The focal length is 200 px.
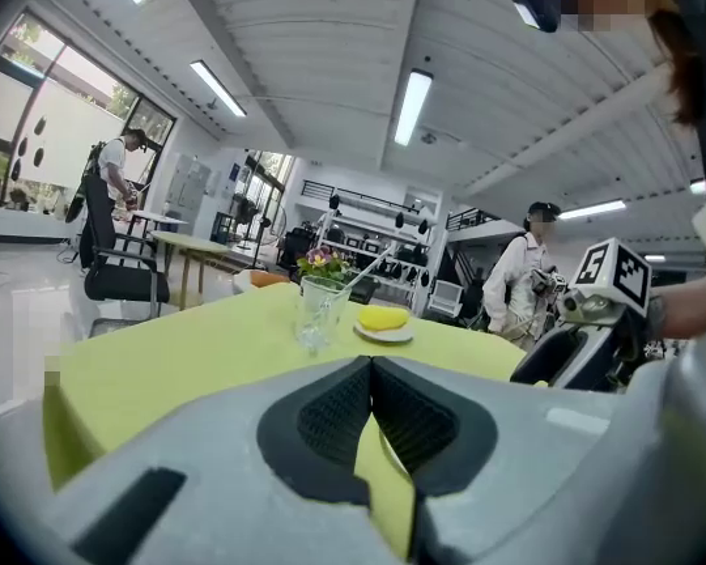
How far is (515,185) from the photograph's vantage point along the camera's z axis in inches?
100.42

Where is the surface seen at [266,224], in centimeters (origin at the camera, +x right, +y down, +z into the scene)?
(-139.5, -90.0, 294.5)

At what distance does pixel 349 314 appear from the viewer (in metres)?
0.49

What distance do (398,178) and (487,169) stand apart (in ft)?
5.49

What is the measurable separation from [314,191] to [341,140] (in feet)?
5.18

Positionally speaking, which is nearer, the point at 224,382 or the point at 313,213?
the point at 224,382

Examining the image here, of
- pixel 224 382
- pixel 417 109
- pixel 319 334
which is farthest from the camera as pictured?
pixel 417 109

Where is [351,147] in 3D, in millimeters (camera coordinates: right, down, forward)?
(-74, -2530, 3205)

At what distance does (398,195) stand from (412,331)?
4.61m

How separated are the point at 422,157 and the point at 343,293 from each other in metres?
3.61

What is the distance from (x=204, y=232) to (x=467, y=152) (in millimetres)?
5320

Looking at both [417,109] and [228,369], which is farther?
[417,109]

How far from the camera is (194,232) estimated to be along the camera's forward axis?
3.49 meters

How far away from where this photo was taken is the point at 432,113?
1.80 meters

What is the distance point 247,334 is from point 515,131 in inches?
119.81

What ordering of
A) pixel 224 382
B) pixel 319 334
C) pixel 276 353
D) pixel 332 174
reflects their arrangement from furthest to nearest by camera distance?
pixel 332 174 → pixel 319 334 → pixel 276 353 → pixel 224 382

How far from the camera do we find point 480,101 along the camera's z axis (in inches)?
52.44

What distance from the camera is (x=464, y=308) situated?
3648 millimetres

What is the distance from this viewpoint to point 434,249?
363.7 cm

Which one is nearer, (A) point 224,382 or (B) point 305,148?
(A) point 224,382

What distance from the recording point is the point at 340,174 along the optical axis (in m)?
4.32

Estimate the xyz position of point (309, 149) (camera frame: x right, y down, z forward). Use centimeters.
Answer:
(-94.4, -268.6, 348.6)

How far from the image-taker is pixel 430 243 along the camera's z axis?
3.64 metres
